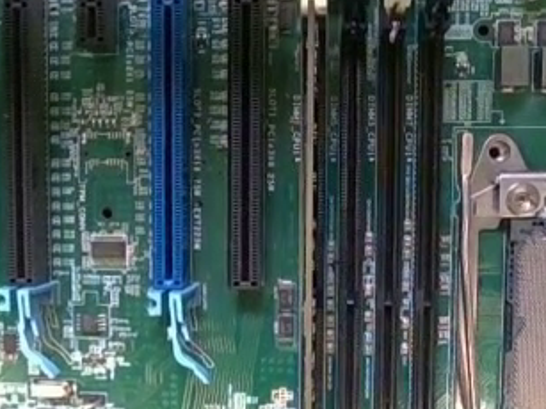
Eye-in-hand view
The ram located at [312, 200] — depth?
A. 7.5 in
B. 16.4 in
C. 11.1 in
A.
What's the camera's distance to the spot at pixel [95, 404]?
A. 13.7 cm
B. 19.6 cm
B.
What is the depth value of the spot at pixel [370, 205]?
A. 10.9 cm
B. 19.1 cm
B.
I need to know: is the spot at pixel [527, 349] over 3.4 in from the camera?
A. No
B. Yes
B.
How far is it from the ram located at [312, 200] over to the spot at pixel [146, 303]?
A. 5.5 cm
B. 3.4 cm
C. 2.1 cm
A.
